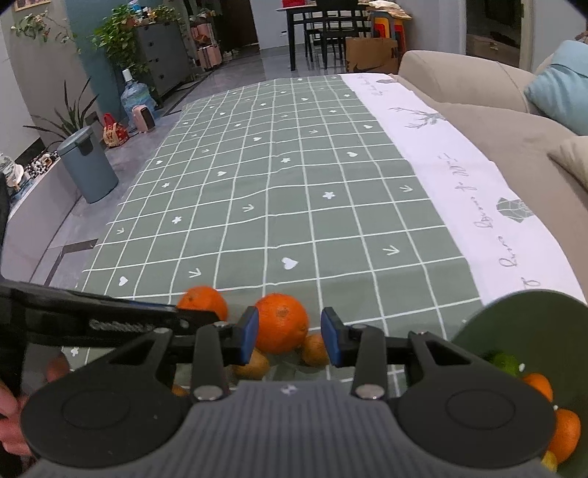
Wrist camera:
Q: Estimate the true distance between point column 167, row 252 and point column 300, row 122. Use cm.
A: 34.0
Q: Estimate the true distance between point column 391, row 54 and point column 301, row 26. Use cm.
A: 197.7
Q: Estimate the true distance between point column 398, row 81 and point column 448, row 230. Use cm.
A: 64.6
